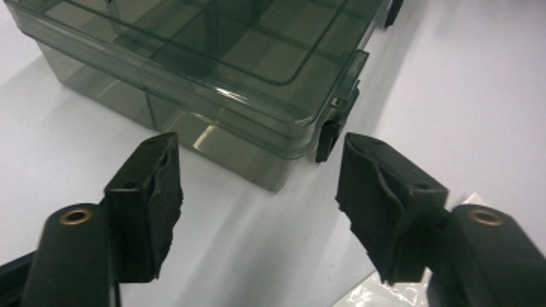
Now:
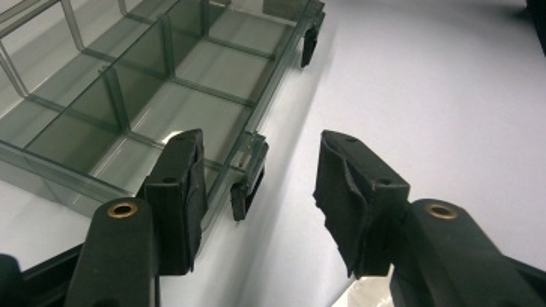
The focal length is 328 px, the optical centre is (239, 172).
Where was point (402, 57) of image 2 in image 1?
[494, 25]
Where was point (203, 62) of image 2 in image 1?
[286, 14]
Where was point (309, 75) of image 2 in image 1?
[392, 35]
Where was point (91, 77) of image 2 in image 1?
[179, 20]
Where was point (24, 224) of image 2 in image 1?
[124, 145]
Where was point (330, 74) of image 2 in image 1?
[414, 36]
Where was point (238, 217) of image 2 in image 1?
[320, 158]
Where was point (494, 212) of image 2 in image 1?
out of view
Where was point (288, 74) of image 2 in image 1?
[370, 33]
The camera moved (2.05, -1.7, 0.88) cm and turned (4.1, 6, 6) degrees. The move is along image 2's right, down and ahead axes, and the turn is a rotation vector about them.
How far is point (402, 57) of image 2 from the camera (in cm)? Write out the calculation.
In image 1: (494, 25)
Lens distortion: small
Corrected for the turn = (494, 25) rotated by (-4.1, -6, -6) degrees = (423, 40)
Shift in x = 423 − 402 = 21 px
Pixels from centre = 423 − 239 = 184 px
Depth = (focal length × move right − pixels from centre × move ahead) / shift = (328 × 2.05 − 184 × 0.88) / 21 = (672.4 − 161.92) / 21 = 510.48 / 21 = 24.3 cm
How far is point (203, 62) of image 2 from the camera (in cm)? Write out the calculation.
In image 1: (286, 14)
Lens distortion: small
Corrected for the turn = (286, 14) rotated by (-4.1, -6, -6) degrees = (236, 41)
Shift in x = 236 − 203 = 33 px
Pixels from centre = 236 − 239 = -3 px
Depth = (focal length × move right − pixels from centre × move ahead) / shift = (328 × 2.05 − (-3) × 0.88) / 33 = (672.4 − (-2.64)) / 33 = 675.04 / 33 = 20.5 cm
